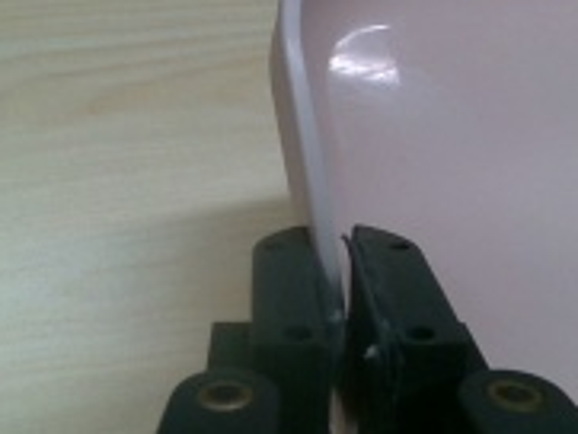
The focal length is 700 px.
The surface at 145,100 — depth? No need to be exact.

24 cm

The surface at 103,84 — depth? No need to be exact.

24 cm

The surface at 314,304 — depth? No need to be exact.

9 cm

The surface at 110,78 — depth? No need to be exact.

24 cm

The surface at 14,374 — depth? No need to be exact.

21 cm

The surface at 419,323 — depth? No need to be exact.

8 cm

